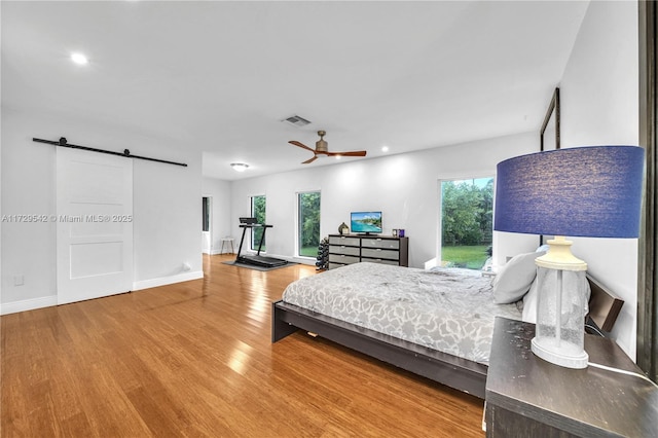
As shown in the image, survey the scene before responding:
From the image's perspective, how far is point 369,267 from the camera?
3324 mm

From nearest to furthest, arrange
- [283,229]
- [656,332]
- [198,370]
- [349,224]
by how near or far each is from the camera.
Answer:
[656,332], [198,370], [349,224], [283,229]

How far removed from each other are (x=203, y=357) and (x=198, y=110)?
113 inches

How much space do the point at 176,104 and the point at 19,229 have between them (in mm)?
2663

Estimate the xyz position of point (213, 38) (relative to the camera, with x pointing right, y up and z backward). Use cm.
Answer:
(-90, 140, -201)

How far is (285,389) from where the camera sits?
1.87m

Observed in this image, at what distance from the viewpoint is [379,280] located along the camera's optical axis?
2725 millimetres

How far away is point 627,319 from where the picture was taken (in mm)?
1094

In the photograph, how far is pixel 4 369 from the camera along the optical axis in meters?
2.06

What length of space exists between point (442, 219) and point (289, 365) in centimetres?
395

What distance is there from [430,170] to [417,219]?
99 cm

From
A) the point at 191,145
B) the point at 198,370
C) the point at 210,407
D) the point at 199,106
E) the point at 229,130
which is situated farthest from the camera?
the point at 191,145

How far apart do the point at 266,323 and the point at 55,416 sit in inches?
67.2

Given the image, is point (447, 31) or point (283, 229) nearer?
point (447, 31)

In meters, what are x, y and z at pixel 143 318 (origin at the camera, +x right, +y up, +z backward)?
(-2.25, -1.20, -3.14)

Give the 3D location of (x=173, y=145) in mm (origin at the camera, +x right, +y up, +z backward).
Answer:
(-2874, 1356, -4773)

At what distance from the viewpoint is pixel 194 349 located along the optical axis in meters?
2.41

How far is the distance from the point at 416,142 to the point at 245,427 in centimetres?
458

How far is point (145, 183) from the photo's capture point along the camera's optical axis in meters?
4.45

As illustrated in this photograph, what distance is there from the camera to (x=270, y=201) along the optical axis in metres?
7.89

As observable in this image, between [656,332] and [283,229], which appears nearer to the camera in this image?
[656,332]

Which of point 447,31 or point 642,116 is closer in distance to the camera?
point 642,116

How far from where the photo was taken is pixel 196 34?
1.96 metres
